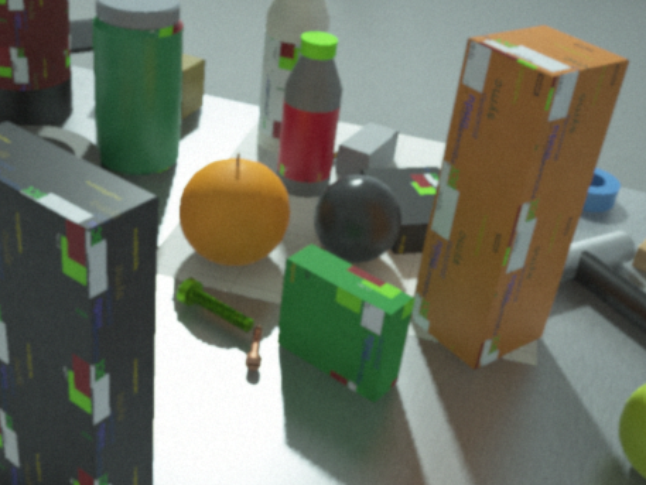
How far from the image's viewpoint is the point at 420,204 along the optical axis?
693 millimetres

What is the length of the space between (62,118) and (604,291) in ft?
1.686

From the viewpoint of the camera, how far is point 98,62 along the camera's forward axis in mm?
688

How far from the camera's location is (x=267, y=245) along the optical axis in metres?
0.610

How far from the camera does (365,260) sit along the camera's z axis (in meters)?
0.641

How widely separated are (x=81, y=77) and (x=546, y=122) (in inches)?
23.14

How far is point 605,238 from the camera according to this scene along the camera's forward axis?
0.684 meters

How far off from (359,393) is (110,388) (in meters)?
0.209

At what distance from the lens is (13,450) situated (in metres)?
0.418

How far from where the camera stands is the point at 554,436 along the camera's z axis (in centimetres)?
52.4

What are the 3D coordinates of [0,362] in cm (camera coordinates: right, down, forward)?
(-14.9, 5.5, 39.0)

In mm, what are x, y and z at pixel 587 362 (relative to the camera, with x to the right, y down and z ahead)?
(183, 83, 589)

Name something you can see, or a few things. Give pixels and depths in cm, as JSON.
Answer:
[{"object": "ball", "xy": [356, 218], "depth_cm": 61.6}, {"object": "box", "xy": [55, 328], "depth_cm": 34.9}, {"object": "bolt", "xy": [253, 355], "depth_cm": 53.7}]

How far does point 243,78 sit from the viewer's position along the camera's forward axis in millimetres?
2531
